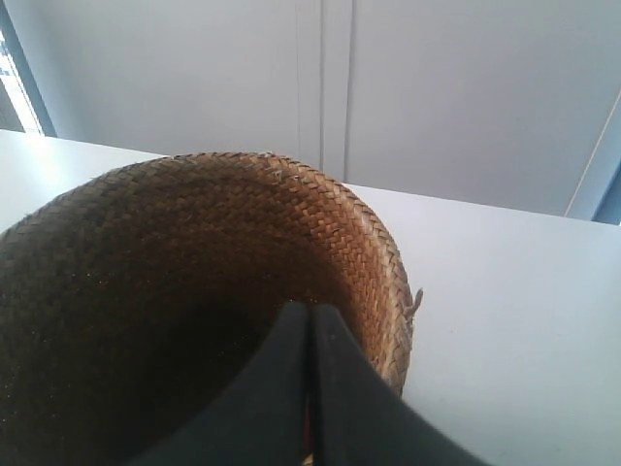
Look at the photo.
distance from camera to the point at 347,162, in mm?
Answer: 1171 millimeters
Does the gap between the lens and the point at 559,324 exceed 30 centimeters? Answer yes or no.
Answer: yes
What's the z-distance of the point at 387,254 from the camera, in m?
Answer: 0.282 meters
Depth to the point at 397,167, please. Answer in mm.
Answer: 1154 millimeters
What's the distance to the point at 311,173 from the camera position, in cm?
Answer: 34.7 centimeters
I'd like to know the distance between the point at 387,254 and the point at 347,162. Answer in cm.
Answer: 90.2 centimeters
